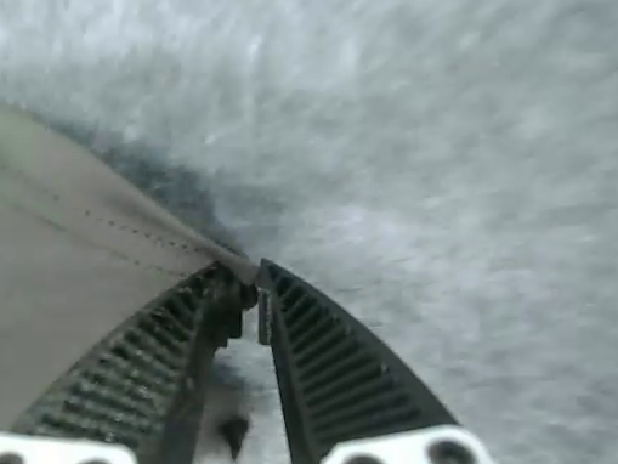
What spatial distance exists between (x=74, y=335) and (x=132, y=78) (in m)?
0.073

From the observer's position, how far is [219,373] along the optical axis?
0.172 metres

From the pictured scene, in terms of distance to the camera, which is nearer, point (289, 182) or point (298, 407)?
point (298, 407)

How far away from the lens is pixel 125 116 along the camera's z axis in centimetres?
14.1

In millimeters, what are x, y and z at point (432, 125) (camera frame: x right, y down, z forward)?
(31, -27, 140)

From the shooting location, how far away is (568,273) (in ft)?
0.512

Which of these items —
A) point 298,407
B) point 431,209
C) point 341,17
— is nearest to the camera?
point 298,407

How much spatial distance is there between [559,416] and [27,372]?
15.7 cm

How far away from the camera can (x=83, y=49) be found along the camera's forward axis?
13.4 cm

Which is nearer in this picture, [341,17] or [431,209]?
[341,17]

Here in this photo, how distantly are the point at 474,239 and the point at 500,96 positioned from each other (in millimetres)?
39

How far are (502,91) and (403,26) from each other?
2.9 centimetres

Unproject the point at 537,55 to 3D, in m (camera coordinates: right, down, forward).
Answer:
(0.054, -0.042, 0.132)

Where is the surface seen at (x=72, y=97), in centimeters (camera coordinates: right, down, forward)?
(-6.1, -3.5, 13.9)

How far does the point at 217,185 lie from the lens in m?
0.148

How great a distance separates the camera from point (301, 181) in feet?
0.483

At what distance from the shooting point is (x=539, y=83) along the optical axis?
0.442 ft

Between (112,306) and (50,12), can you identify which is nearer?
(50,12)

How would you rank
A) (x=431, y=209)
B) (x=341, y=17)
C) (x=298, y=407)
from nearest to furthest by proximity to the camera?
(x=298, y=407) → (x=341, y=17) → (x=431, y=209)

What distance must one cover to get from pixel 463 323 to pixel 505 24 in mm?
82

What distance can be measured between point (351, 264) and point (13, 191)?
93 mm

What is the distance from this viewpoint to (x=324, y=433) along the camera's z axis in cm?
8.7

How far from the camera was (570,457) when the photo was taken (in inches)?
7.17
